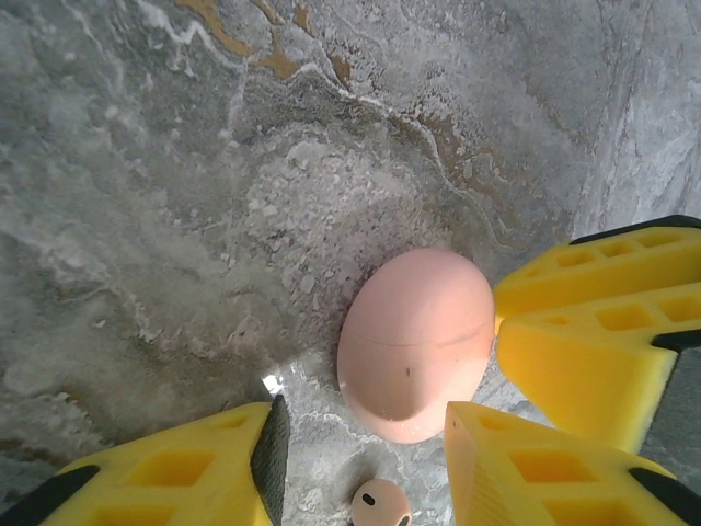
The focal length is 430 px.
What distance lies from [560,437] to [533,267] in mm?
72

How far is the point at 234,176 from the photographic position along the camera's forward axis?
79mm

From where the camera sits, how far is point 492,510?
0.202ft

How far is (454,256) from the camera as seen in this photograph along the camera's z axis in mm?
107

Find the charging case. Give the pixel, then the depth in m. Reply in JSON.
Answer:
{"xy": [414, 345], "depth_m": 0.094}

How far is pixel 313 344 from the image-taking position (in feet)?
0.33

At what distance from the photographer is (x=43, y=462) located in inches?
2.60

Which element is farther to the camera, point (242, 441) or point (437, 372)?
point (437, 372)

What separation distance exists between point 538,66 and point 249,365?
0.450ft

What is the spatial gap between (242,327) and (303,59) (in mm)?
54

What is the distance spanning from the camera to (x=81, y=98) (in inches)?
2.39

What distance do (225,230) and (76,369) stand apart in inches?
1.29

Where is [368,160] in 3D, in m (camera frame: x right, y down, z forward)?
(0.003, -0.024, 0.101)

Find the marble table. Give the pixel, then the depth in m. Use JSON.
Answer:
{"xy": [131, 164], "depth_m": 0.067}

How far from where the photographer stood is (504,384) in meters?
0.18

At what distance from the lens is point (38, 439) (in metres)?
0.07

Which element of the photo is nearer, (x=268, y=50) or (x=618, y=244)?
(x=268, y=50)

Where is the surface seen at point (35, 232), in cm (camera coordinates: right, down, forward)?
(-4.5, -0.4, 6.0)

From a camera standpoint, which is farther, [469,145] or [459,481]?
[469,145]
